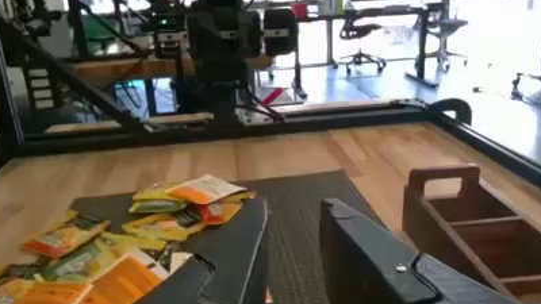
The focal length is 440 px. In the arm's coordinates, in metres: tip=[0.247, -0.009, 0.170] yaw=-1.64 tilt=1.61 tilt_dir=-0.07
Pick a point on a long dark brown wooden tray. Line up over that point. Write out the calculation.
Long dark brown wooden tray: pixel (492, 231)
Where the gripper would land: below the picture
Offset right in the picture ≈ 0.173 m
Offset up in the picture ≈ 0.233 m
Picture right, in the arm's axes = (cos(yaw), sin(yaw)) = (cos(-1.64), sin(-1.64)) = (-0.069, -0.998)
Picture up, in the arm's axes = (-sin(yaw), cos(yaw)) = (0.998, -0.069)
Move = offset right × picture right + offset up × picture up = 0.173 × (-0.069, -0.998) + 0.233 × (0.998, -0.069) = (0.221, -0.189) m
Goal = tip + move = (0.247, -0.009) + (0.221, -0.189) = (0.468, -0.198) m
Distance to move = √(0.221² + (-0.189)²) = 0.291 m
Lined up before moving (within 0.02 m)? 0.291 ≥ 0.02, so no
